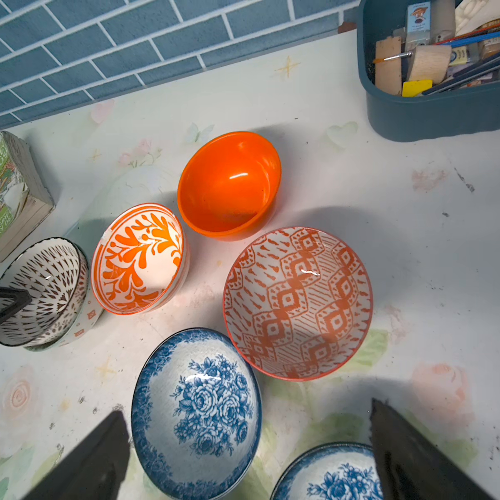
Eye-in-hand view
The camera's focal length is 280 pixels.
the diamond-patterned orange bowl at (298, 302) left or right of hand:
Right
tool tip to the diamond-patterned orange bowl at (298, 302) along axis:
16.1 cm
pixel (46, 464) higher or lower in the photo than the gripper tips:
Lower
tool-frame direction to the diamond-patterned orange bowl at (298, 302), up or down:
Down
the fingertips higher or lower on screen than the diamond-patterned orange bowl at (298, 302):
Lower
